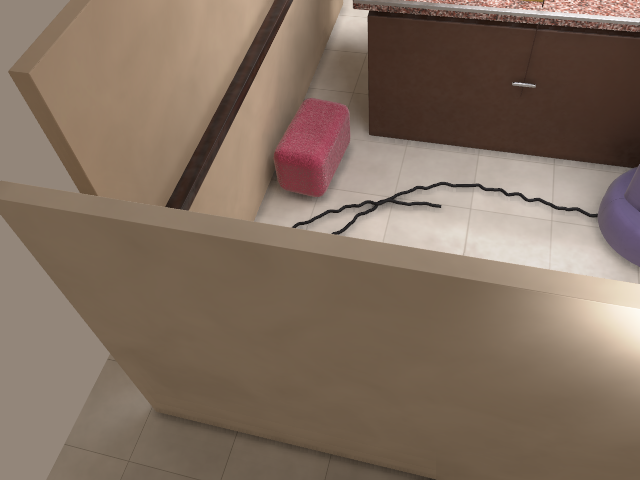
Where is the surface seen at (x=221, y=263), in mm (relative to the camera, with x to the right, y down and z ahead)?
(-232, 55, 1413)

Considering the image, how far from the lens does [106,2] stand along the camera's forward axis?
1.646 meters

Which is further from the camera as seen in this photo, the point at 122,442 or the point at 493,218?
the point at 493,218

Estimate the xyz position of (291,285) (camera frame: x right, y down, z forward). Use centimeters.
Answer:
(-6.7, 10.7, 141.1)

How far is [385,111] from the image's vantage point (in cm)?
330.4

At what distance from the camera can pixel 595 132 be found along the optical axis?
10.035ft

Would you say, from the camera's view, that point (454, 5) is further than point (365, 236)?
No

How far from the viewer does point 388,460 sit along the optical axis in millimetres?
2279

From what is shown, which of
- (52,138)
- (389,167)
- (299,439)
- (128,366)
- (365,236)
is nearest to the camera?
(52,138)

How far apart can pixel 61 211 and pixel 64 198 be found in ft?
0.123

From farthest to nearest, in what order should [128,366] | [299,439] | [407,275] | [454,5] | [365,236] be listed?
[365,236]
[454,5]
[299,439]
[128,366]
[407,275]

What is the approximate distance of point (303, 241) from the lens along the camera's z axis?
1.300 metres

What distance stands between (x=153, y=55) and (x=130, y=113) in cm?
22.2

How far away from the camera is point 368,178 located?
3283mm

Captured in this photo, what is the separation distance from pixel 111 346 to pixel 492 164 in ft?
7.221

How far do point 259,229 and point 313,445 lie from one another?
4.401 feet

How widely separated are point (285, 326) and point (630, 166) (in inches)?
95.63

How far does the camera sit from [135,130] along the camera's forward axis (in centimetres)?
189.4

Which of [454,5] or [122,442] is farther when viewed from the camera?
[454,5]

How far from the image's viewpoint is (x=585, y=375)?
1.393 meters

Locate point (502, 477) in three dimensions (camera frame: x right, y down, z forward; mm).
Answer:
(640, 833, 2101)

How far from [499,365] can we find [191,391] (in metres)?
1.220

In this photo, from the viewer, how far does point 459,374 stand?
155.4cm
